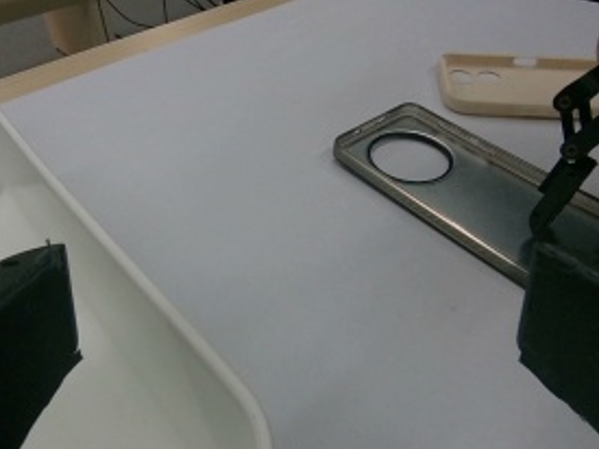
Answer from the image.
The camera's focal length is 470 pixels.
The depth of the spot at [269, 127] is 34.3 cm.
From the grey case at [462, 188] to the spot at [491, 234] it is 4.0 cm.
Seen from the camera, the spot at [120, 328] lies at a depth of 17.4 cm.
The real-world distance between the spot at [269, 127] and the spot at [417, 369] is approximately 20.4 cm.
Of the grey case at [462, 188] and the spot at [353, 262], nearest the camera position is the spot at [353, 262].
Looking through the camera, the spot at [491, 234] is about 26.6 cm away.
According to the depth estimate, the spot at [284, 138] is 33.3 cm from the camera.
